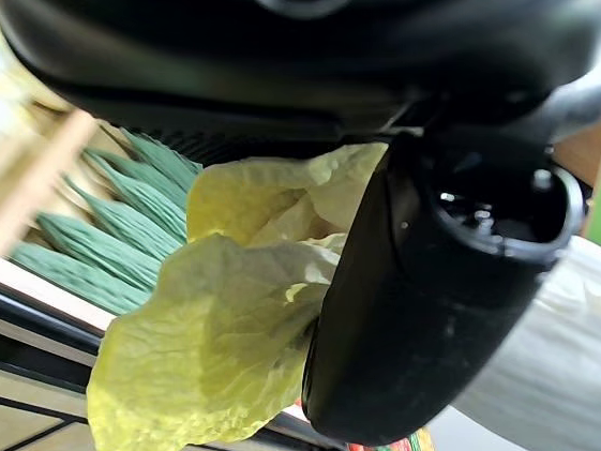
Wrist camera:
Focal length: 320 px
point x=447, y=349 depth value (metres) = 0.059
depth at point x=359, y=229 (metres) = 0.062
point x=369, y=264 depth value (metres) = 0.059
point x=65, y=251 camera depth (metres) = 0.277
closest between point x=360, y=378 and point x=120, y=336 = point x=360, y=378
